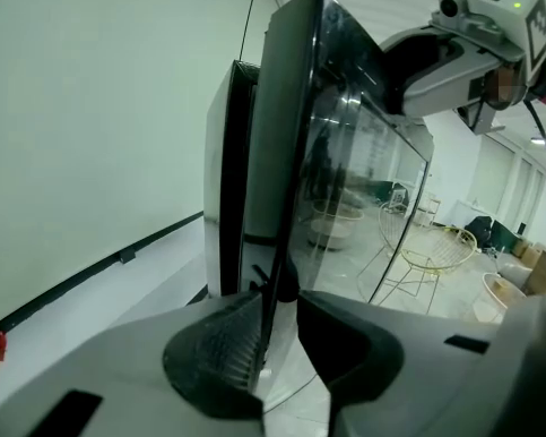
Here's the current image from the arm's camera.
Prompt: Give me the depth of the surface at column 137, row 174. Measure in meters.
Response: It's about 0.627 meters away.

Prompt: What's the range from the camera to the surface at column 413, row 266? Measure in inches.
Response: It's roughly 66.7 inches from the lens.

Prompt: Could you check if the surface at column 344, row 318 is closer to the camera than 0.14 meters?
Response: Yes

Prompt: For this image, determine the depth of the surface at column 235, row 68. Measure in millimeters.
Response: It's 118 millimeters away.

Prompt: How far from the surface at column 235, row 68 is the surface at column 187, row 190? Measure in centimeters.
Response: I get 97.0 centimeters.

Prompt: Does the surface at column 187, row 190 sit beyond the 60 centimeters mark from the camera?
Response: Yes

